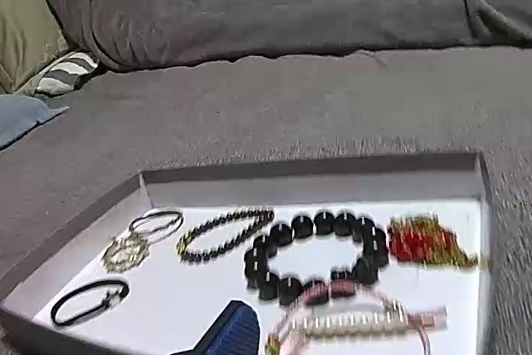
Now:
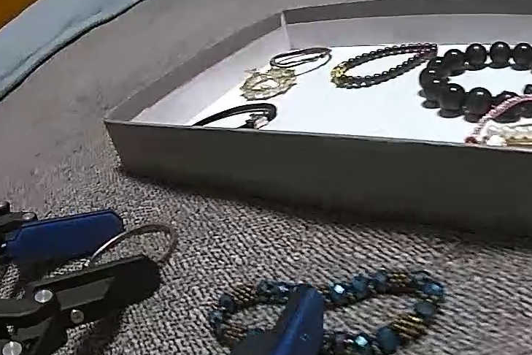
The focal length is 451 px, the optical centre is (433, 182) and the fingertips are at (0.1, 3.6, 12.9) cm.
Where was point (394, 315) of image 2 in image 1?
out of view
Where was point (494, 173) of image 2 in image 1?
out of view
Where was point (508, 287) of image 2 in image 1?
out of view
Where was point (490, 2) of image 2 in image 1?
[325, 164]
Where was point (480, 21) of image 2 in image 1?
[316, 182]
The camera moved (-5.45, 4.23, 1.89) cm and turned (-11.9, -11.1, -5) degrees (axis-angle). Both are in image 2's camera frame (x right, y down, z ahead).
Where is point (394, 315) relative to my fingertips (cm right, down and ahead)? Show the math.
Match in image 1: out of view, so can't triangulate
Estimated depth ≈ 13.0 cm
Right of the camera = (x - centre x) · depth / focal length = (394 - 433) · 13.0 / 451 = -1.1 cm
Down from the camera = (y - centre y) · depth / focal length = (315 - 182) · 13.0 / 451 = 3.8 cm
From the fingertips = (right, down, depth) - fingertips = (-1.1, 3.8, 13.0) - (0.1, 3.6, 12.9) = (-1.2, 0.2, 0.1) cm
Between the fingers? yes
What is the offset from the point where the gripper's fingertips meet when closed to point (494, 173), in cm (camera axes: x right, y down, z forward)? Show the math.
Match in image 1: out of view, so can't triangulate
Estimated depth ≈ 13.6 cm
Right of the camera = (x - centre x) · depth / focal length = (494 - 433) · 13.6 / 451 = 1.8 cm
Down from the camera = (y - centre y) · depth / focal length = (173 - 182) · 13.6 / 451 = -0.3 cm
From the fingertips = (right, down, depth) - fingertips = (1.8, -0.3, 13.6) - (0.1, 3.6, 12.9) = (1.7, -3.9, 0.7) cm
Between the fingers? no
